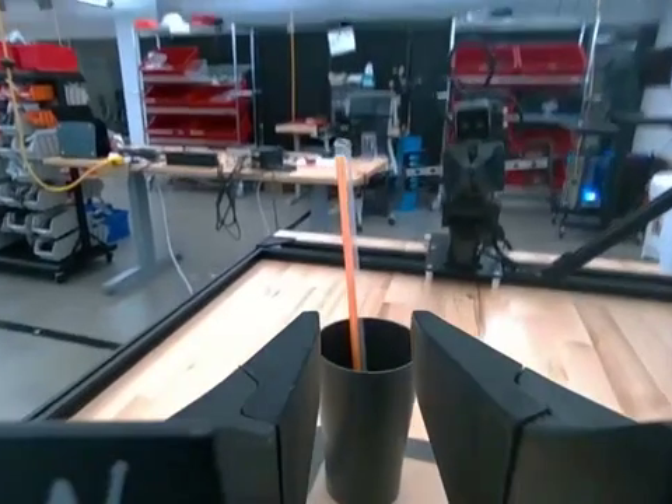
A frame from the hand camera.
**what's the forward distance to the cup near (364, 406) from the fingertips along the tool axis**
15.0 cm

